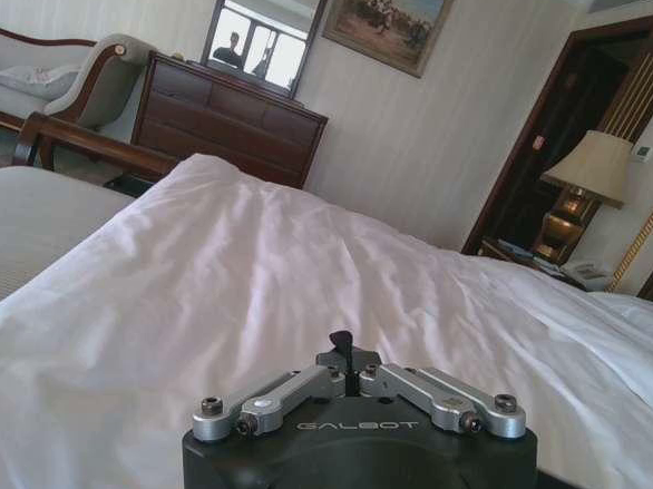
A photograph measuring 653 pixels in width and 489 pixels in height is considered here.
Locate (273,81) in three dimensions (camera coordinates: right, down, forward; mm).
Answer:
(-385, -1177, 3216)

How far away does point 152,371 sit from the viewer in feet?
1.414

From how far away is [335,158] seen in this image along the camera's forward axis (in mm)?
3476

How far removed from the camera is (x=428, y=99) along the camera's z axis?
341.0 cm

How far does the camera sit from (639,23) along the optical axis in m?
2.737

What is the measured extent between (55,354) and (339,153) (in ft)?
10.529

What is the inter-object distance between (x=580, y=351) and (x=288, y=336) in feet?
2.475

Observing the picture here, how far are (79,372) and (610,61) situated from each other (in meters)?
3.914

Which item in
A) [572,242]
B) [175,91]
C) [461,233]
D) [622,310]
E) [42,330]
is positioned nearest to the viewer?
[42,330]

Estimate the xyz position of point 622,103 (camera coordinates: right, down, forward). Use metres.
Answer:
(1.735, -0.830, 2.615)

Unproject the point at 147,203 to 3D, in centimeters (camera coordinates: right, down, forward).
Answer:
(-34.7, -8.0, 84.9)

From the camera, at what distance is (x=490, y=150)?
141.06 inches

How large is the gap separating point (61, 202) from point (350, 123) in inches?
99.42

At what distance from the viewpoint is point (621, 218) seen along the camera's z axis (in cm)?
238.8

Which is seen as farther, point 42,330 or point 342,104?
point 342,104

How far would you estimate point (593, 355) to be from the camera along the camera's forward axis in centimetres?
100.0

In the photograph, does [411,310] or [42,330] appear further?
[411,310]

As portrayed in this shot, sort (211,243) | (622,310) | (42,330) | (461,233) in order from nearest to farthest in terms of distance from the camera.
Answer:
(42,330) → (211,243) → (622,310) → (461,233)

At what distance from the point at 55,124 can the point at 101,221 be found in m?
0.459

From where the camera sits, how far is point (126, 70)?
266.9 centimetres

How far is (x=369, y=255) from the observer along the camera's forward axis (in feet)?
3.778

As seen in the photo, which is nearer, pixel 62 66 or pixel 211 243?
pixel 211 243

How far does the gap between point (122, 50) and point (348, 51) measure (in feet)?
5.116
